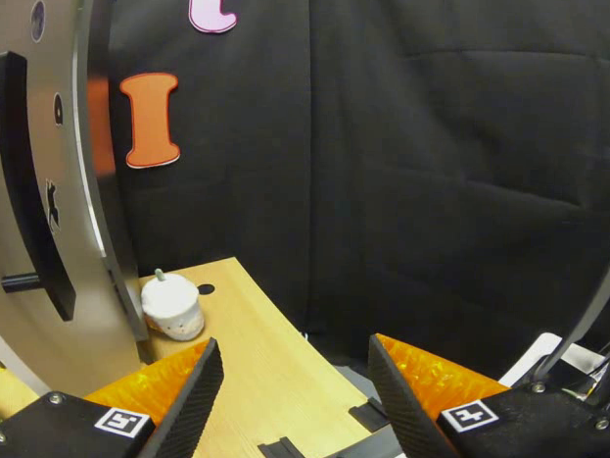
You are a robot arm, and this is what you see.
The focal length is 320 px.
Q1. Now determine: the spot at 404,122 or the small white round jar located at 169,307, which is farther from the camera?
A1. spot at 404,122

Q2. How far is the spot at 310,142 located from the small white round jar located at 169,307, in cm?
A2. 43

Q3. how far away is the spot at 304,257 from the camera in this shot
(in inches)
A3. 27

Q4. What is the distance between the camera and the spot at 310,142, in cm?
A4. 58

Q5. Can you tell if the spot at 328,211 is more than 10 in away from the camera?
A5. Yes

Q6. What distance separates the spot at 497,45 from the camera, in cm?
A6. 27

